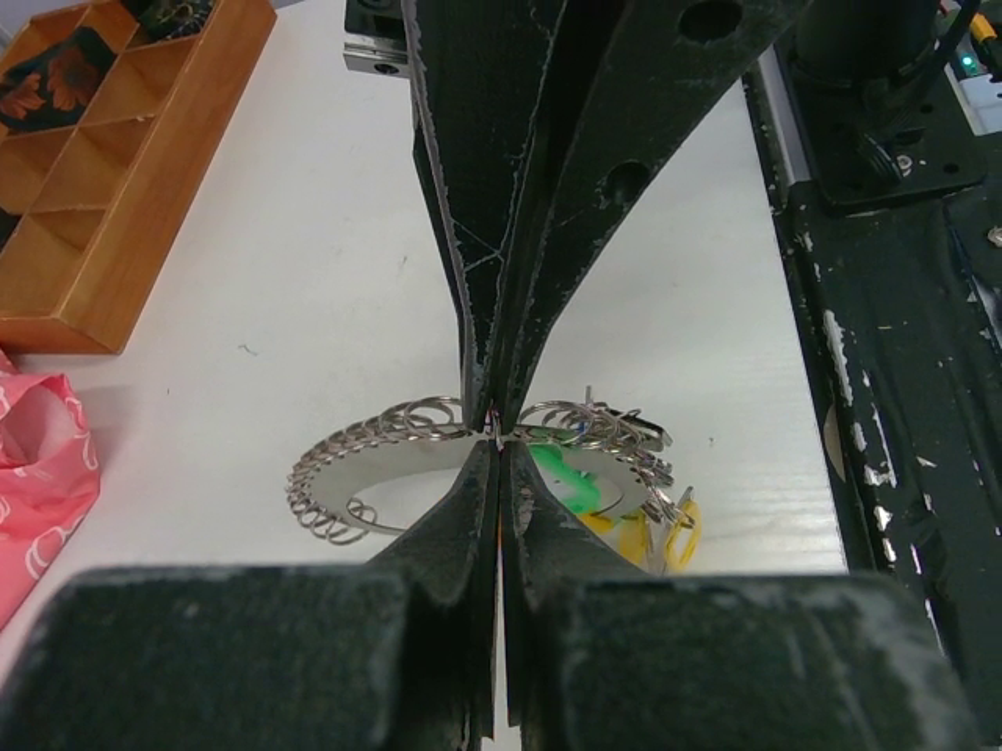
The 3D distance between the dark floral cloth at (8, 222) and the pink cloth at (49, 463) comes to 20.9 centimetres.
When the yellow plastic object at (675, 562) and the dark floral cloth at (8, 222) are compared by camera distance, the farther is the dark floral cloth.
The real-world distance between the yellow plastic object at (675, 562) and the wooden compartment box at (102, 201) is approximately 49.4 centimetres.
